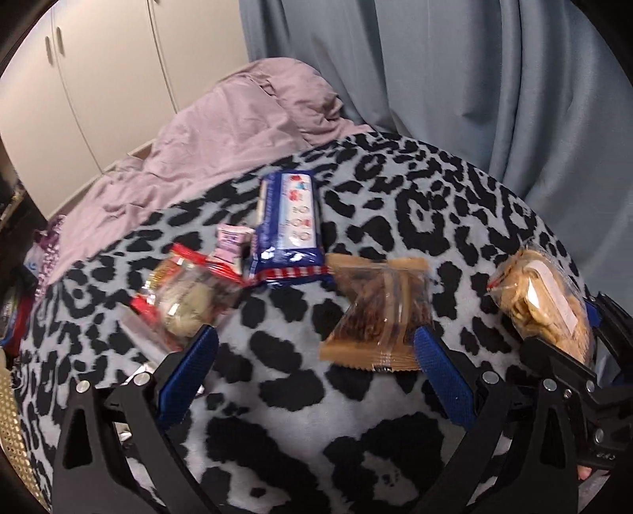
Should I advise someone starting from the small packet at pixel 387,295 to search to the left in the image for the long blue cracker pack at pixel 287,241? Answer in JSON. Answer: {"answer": "yes"}
To push the small packet at pixel 387,295 closer to the long blue cracker pack at pixel 287,241, which way in the camera image should the gripper shove it, right or left? Answer in JSON. Answer: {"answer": "left"}
